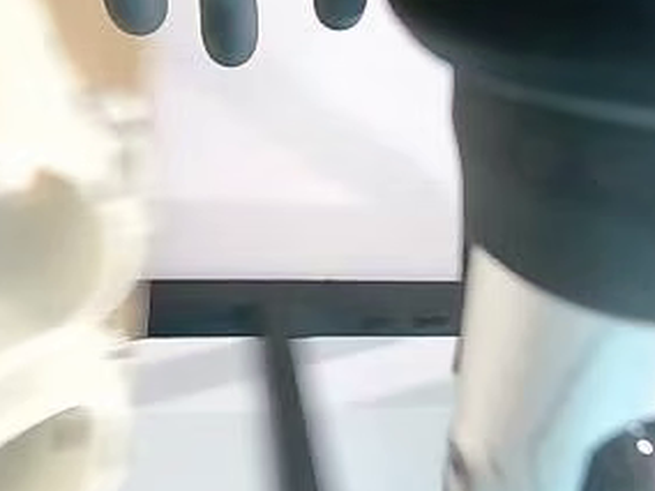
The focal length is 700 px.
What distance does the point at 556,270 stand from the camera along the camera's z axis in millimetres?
72

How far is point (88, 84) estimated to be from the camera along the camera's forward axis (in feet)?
0.74

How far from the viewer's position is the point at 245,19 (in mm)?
129

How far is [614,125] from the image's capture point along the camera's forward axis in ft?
0.20

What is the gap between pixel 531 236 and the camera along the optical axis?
2.80 inches

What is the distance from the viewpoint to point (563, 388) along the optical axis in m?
0.08

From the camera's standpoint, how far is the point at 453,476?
10.3 centimetres

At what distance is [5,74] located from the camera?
13.0 cm

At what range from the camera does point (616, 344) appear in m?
0.08
